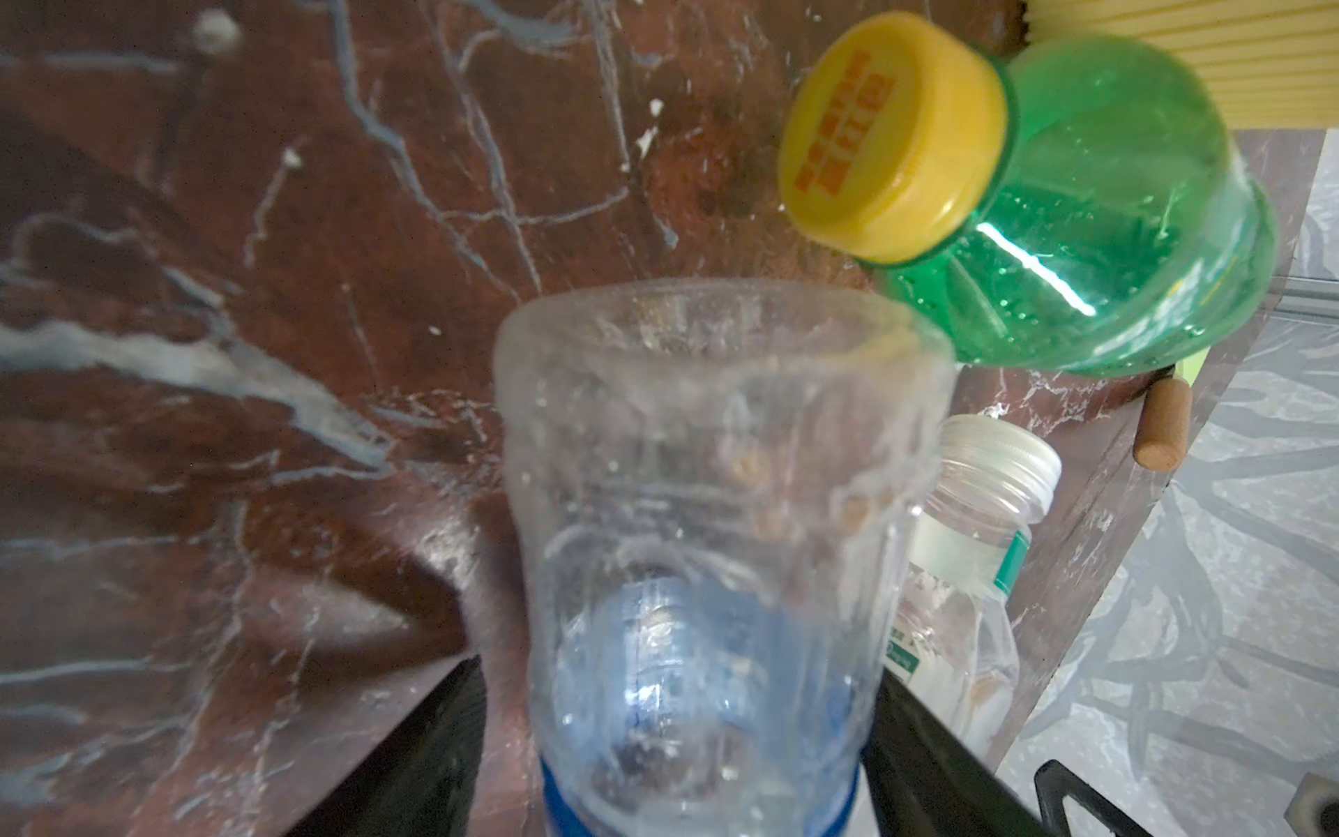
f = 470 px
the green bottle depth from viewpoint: 0.088 metres
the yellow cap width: 0.032 metres
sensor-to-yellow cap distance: 0.064 metres
